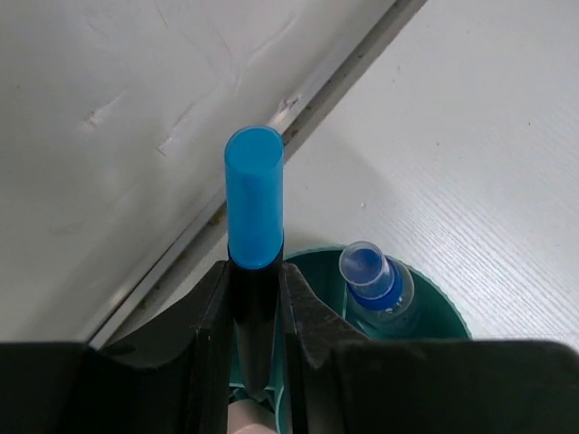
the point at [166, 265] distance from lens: 344 mm
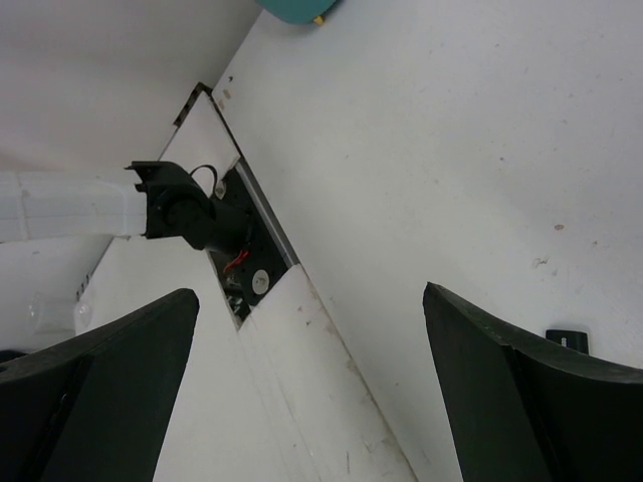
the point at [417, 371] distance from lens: 331 mm
